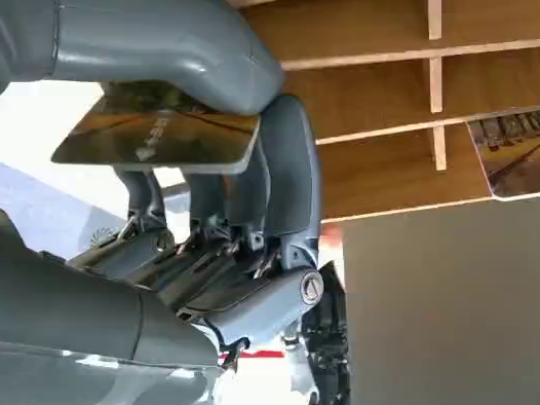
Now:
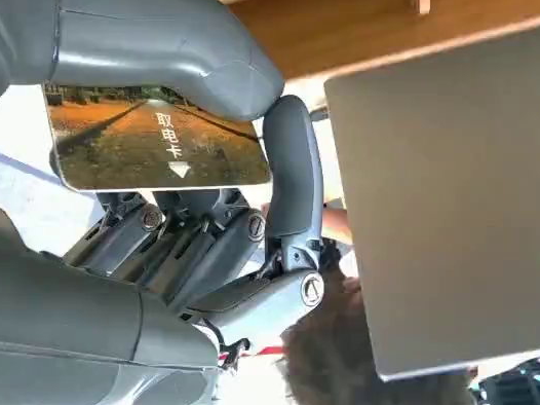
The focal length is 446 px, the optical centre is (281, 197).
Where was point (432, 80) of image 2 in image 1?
hidden
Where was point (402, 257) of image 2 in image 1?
[394, 338]
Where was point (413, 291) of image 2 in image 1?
[400, 375]
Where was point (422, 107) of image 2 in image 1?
hidden
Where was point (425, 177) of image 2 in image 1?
[426, 257]
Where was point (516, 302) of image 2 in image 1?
[499, 404]
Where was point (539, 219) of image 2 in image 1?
[532, 321]
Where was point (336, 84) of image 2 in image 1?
hidden
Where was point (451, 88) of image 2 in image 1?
hidden
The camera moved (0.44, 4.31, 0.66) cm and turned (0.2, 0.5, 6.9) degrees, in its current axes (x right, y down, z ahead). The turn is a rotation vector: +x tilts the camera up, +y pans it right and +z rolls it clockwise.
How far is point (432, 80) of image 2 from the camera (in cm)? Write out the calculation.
Match in image 1: hidden, so can't triangulate
Estimated depth ≈ 33.9 cm
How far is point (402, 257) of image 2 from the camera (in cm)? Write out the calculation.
Match in image 1: (394, 338)
Lens distortion: small
With the camera's turn undone = (394, 338) rotated by (-0.2, -0.5, -6.9) degrees = (406, 325)
Disparity in y = 325 - 257 = 68 px
Pixels from centre = 325 - 197 = 128 px
Depth = (focal length · move down - pixels from centre · move ahead) / disparity = (446 · 4.31 - 128 · 0.66) / 68 = (1922.26 - 84.48) / 68 = 1837.78 / 68 = 27.0 cm
